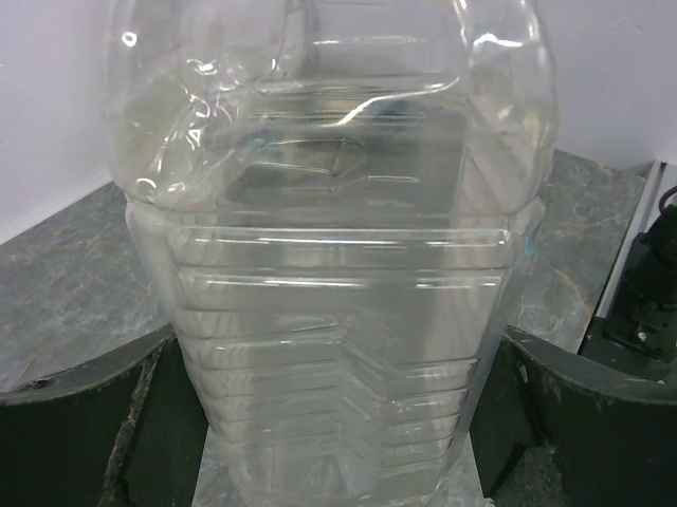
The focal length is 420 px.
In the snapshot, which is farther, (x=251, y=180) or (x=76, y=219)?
(x=76, y=219)

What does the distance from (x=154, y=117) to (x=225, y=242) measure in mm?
29

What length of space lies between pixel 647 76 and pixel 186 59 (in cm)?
76.0

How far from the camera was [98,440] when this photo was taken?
7.2 cm

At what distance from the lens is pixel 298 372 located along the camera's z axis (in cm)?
10.0

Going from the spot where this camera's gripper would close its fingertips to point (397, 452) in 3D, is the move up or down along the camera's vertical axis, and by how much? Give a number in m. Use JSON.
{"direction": "down", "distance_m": 0.034}

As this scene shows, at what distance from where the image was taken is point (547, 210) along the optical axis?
2.017ft

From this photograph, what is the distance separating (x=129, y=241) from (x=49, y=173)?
178 mm

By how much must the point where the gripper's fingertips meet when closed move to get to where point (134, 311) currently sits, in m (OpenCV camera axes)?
(-0.254, 0.050, 0.352)

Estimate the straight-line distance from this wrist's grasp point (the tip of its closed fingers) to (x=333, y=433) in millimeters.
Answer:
50

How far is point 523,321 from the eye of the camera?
1.599 ft

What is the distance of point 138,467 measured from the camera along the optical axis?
0.279 feet

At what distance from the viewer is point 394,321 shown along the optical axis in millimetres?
95

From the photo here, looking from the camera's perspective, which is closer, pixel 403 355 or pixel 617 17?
pixel 403 355

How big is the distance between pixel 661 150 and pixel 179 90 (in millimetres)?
822

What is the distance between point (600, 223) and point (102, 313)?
2.240ft

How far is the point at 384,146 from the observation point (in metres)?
0.08

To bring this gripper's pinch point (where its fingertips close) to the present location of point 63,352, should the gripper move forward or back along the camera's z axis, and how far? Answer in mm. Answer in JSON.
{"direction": "forward", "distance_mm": 316}

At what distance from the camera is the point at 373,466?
111mm

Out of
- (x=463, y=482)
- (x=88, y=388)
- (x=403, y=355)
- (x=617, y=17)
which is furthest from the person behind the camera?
(x=617, y=17)

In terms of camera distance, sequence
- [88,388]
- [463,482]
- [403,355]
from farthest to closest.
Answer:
[463,482], [403,355], [88,388]

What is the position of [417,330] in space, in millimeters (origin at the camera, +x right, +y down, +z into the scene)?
(17, 17, 95)

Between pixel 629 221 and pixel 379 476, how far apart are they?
0.65 metres

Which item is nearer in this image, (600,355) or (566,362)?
(566,362)

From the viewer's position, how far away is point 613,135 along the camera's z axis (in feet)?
2.28

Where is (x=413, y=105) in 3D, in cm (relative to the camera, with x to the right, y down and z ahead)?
(1.4, -3.0, 8.2)

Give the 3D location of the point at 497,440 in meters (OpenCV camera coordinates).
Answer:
(0.040, 0.049, 0.108)
